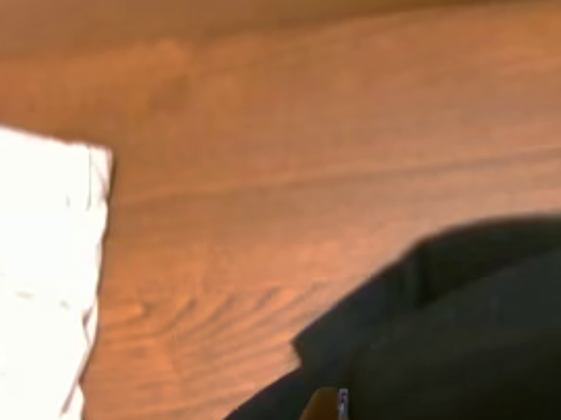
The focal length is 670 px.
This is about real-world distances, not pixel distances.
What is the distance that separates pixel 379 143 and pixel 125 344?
0.255 m

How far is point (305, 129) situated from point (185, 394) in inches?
9.18

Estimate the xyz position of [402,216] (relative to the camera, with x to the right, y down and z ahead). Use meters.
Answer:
(0.099, 0.005, 0.532)

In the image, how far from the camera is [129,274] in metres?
0.550

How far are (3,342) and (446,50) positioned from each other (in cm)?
42.3

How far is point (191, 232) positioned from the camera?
556mm

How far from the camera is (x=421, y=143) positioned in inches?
21.85

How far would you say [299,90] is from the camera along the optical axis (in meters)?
0.596

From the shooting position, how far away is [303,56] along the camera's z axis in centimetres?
60.9

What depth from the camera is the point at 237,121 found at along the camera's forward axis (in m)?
0.593

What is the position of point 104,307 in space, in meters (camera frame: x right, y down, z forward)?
(-0.132, 0.074, 0.542)

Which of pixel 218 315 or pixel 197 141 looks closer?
pixel 218 315

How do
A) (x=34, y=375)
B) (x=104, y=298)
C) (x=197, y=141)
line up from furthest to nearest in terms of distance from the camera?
1. (x=197, y=141)
2. (x=104, y=298)
3. (x=34, y=375)

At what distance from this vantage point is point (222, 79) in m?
0.613

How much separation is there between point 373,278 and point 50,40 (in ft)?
1.220

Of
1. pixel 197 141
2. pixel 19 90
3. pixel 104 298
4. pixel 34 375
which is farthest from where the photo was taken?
pixel 19 90

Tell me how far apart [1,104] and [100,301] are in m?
0.219

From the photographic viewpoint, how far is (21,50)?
2.151 ft

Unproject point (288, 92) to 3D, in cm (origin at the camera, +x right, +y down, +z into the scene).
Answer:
(0.9, -10.4, 59.7)

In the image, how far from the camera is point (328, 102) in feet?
1.921

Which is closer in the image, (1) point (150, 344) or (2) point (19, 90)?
(1) point (150, 344)

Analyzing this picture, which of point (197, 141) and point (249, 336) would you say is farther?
point (197, 141)

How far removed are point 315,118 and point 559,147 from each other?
0.684 ft
